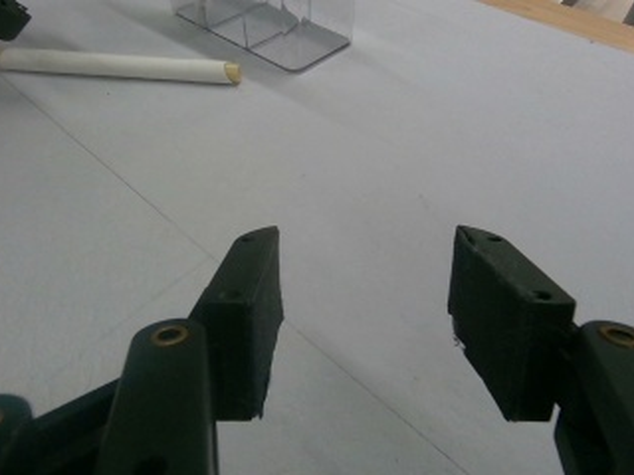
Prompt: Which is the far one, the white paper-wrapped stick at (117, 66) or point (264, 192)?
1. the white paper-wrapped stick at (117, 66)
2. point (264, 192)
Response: 1.

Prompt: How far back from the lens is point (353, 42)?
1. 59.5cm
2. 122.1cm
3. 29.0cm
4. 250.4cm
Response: 3.

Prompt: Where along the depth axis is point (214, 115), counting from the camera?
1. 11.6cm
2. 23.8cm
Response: 2.

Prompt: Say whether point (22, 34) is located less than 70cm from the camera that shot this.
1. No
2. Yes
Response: 2.

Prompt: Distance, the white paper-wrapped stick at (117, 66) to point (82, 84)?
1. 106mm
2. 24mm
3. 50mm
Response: 2.

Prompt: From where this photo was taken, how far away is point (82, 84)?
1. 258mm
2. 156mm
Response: 1.

